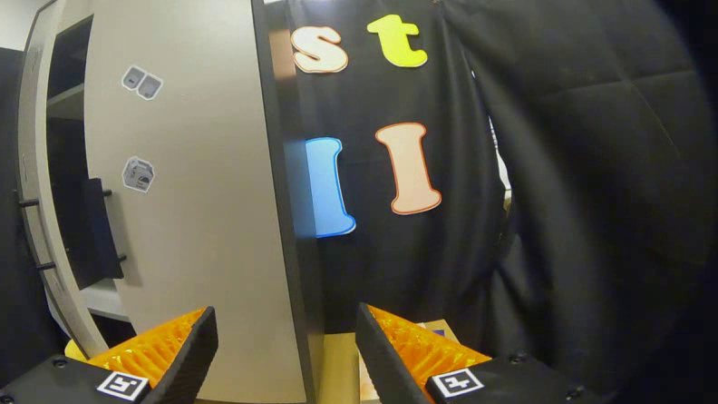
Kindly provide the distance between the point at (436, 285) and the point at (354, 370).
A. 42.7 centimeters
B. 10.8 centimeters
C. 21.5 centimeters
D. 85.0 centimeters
A

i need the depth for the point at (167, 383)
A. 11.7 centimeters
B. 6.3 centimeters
B

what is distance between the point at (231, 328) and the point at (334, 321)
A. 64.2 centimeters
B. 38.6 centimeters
A

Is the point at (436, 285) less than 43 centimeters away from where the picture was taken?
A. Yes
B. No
B

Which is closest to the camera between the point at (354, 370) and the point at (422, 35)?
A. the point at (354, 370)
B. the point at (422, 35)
A

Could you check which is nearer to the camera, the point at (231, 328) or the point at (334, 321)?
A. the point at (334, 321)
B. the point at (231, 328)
B

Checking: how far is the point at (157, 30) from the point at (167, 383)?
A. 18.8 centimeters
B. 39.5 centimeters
B

